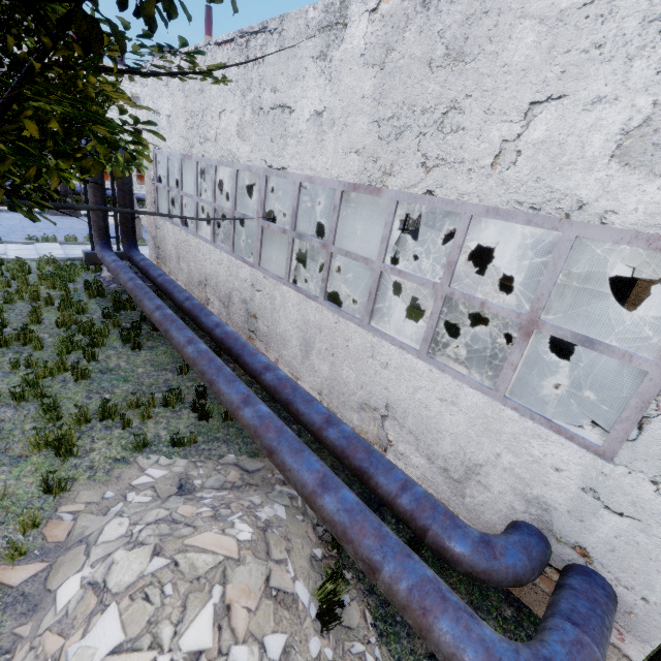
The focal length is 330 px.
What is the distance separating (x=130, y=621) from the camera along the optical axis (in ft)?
10.6

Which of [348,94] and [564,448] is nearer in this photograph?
[564,448]

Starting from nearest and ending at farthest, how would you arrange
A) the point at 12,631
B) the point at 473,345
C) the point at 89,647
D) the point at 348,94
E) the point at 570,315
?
the point at 89,647, the point at 12,631, the point at 348,94, the point at 473,345, the point at 570,315

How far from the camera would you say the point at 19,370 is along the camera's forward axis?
7.68 m

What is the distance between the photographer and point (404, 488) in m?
4.85

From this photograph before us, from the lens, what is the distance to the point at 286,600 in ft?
12.7

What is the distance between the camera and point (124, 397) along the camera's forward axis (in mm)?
7461

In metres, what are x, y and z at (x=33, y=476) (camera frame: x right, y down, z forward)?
(-4.85, 2.39, 5.39)

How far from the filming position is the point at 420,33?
183 inches

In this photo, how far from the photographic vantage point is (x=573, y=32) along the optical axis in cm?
350

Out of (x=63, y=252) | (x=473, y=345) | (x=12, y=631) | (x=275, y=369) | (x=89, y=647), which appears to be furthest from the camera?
(x=63, y=252)

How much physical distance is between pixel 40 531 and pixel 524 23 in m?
8.99

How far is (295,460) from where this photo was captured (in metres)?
5.02

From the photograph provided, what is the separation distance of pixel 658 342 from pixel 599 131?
16395 millimetres

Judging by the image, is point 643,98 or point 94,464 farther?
point 94,464

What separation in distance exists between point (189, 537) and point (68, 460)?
133 inches

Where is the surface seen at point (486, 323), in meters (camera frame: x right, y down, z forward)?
(4.57, -0.20, 9.65)

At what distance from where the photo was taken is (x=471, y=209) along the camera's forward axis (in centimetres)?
458

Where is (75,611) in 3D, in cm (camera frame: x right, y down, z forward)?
(-268, 297, 348)

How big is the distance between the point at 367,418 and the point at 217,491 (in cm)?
302

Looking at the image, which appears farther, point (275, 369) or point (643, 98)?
point (275, 369)

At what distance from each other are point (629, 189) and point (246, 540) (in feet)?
19.1

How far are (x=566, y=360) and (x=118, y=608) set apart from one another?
14.8 metres
